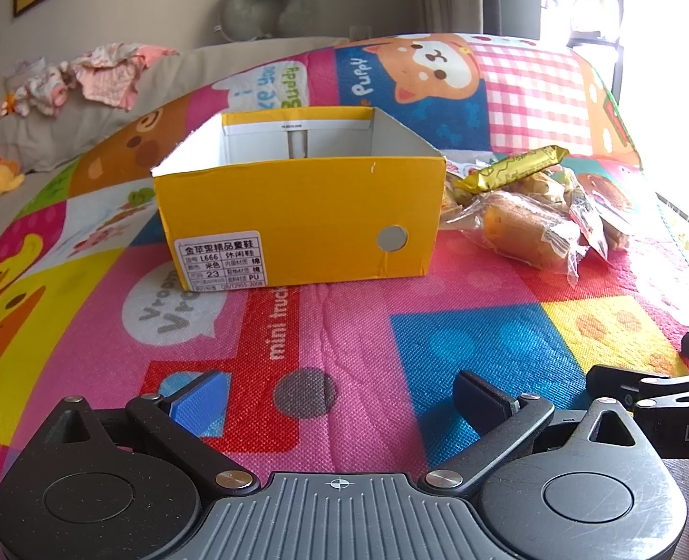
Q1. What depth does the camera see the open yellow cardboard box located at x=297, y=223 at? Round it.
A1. 19 centimetres

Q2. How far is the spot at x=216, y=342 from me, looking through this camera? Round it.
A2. 17 centimetres

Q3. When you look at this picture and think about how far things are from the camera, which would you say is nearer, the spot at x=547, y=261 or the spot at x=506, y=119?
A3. The spot at x=547, y=261

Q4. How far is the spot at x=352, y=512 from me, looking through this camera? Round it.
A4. 5 centimetres

